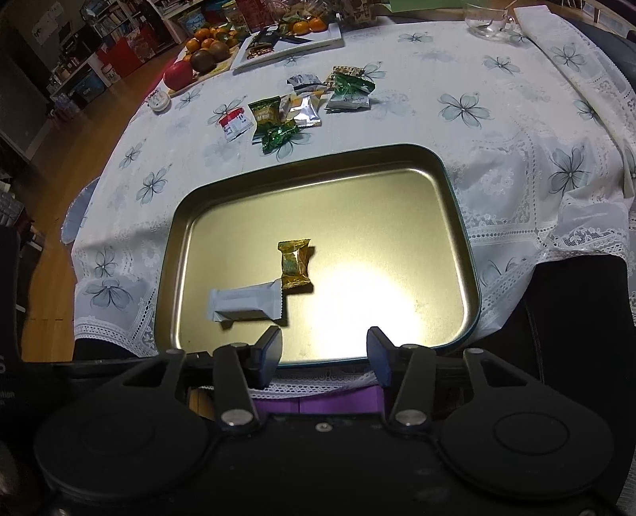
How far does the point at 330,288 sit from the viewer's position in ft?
0.902

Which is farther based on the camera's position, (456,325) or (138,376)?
(456,325)

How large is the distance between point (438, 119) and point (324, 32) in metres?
0.419

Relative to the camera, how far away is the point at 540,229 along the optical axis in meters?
0.283

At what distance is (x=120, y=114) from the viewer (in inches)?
60.18

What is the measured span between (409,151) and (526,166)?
0.142 metres

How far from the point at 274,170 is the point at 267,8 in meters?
0.641

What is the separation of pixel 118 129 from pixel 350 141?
5.984 feet

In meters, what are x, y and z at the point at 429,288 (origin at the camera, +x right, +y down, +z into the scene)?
(0.090, 0.024, 0.250)

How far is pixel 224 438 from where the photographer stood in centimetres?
4.9

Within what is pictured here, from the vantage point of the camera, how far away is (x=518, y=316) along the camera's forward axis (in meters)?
0.206

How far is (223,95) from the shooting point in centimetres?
50.6

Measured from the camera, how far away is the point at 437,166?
275 millimetres

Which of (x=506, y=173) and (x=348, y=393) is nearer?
(x=348, y=393)

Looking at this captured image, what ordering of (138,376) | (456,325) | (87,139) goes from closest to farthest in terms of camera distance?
(138,376), (456,325), (87,139)

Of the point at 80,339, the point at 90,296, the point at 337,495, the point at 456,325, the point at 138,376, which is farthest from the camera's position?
the point at 90,296

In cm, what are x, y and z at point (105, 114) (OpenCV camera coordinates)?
(-178.1, -118.7, 168.6)

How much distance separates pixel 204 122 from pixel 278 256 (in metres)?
0.355

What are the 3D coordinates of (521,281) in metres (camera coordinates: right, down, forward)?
(0.161, 0.017, 0.207)

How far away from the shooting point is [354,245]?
0.944 ft

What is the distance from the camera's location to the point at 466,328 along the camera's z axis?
0.221 metres

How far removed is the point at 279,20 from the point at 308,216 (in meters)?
0.686

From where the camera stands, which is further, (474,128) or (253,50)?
(253,50)
